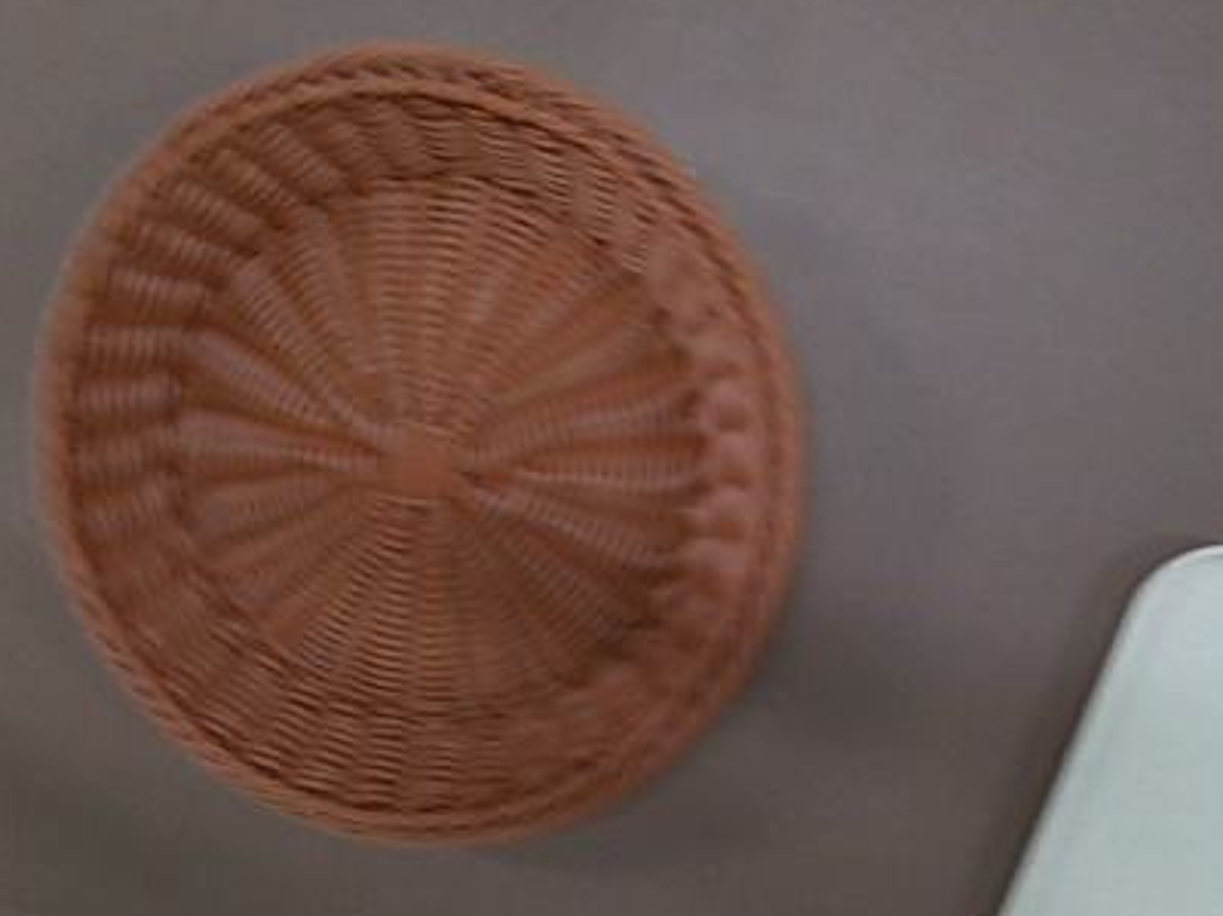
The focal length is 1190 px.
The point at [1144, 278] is 0.000 m above the tabletop.
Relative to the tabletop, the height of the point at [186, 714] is 0.051 m.
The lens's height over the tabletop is 0.478 m.
